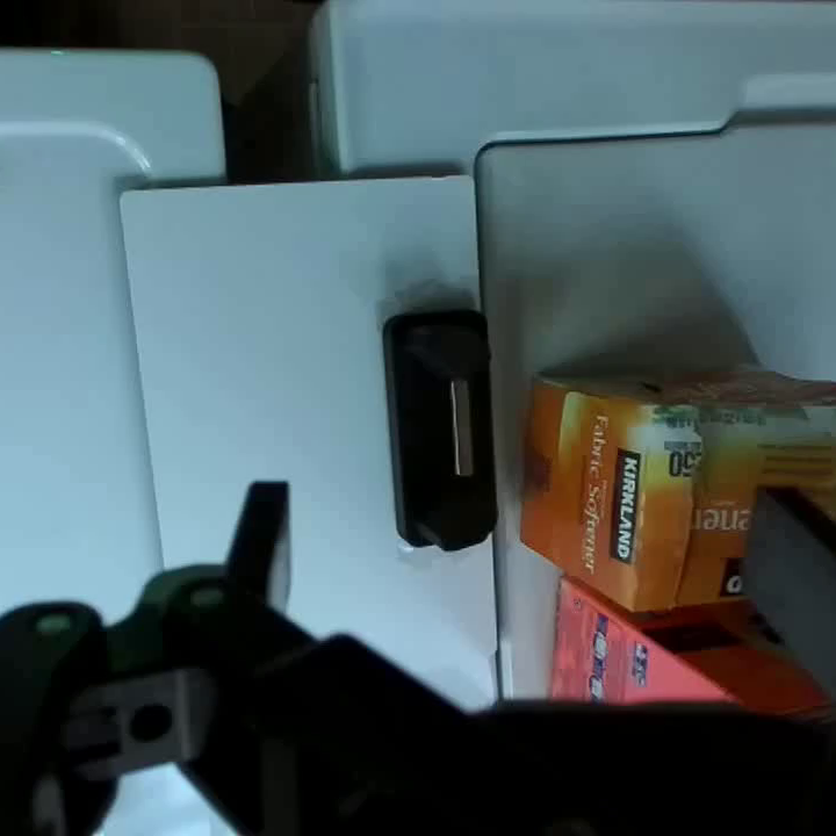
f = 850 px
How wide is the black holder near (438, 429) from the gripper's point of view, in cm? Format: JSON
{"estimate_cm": 6.0}

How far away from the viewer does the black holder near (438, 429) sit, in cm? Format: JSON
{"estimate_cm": 49.6}

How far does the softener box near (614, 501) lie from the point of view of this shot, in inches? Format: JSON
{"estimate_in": 17.4}

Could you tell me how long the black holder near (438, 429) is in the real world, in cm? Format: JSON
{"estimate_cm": 13.6}

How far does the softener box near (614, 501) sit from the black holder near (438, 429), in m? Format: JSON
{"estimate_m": 0.108}

